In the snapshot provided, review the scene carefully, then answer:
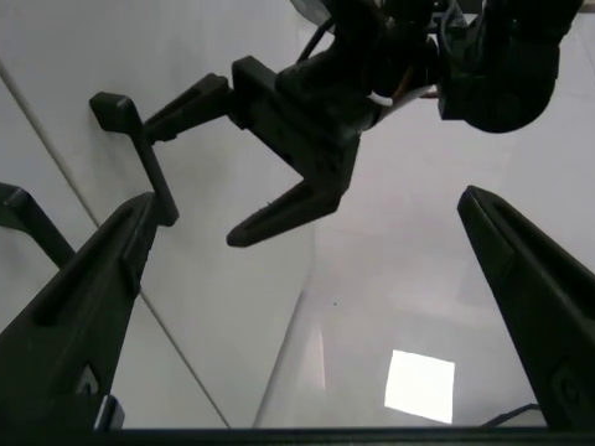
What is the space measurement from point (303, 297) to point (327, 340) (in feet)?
0.37

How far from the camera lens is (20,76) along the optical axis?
0.654 ft

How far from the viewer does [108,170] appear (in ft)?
0.86

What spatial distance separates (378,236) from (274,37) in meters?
0.61

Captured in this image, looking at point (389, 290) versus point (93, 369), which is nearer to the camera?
point (93, 369)

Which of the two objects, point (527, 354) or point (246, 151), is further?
point (246, 151)

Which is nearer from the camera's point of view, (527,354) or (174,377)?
(527,354)

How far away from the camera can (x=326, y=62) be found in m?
0.25

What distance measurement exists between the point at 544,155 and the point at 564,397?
1.24 meters

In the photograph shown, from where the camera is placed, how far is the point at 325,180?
24.6 cm

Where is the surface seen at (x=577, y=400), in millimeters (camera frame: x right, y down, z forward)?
(56, 36, 83)

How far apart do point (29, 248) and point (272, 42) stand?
1.204 ft

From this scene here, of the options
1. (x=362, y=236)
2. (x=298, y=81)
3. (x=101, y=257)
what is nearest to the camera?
(x=101, y=257)

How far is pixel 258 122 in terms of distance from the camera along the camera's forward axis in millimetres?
274

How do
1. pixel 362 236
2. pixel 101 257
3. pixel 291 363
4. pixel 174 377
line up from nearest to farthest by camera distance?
1. pixel 101 257
2. pixel 174 377
3. pixel 291 363
4. pixel 362 236

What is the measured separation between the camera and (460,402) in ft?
2.44

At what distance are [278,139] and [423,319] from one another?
0.69m

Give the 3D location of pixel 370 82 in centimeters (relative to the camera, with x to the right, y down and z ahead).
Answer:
(4.4, -8.7, 25.4)

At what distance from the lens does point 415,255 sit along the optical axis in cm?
94.9

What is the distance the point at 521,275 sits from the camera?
10.1 centimetres

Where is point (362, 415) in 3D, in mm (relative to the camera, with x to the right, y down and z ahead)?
(119, 353, 745)

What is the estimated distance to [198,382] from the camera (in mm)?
434

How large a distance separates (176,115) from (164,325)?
0.616 ft
